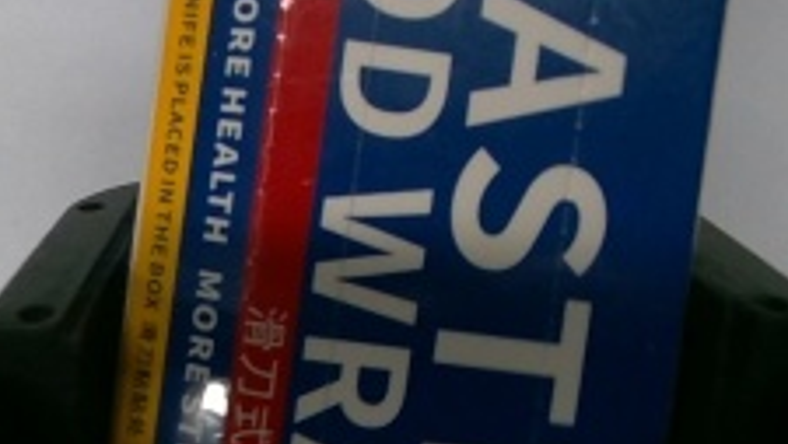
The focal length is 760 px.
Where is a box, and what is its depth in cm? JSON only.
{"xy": [415, 228], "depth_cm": 6.1}
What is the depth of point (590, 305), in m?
0.060
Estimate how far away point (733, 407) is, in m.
0.066
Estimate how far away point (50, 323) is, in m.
0.063
